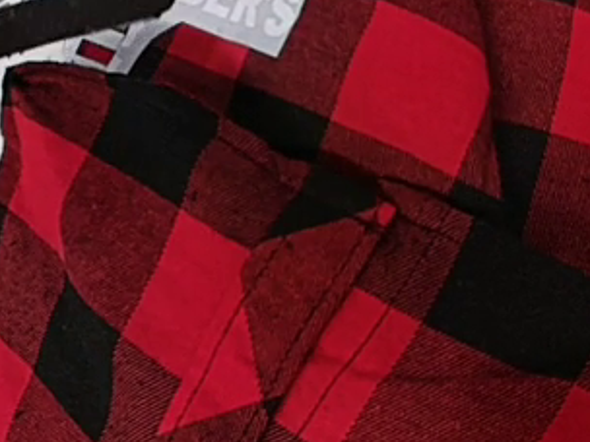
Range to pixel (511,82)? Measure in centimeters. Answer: Roughly 17.1 centimeters from the viewpoint.
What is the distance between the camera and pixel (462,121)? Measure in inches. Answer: Looks like 6.4 inches.
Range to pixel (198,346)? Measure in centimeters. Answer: It's 16.6 centimeters away.
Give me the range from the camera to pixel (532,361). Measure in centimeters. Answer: 14.4 centimeters from the camera.
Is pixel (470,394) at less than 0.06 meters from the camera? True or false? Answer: False
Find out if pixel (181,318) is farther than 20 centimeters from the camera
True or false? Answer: False
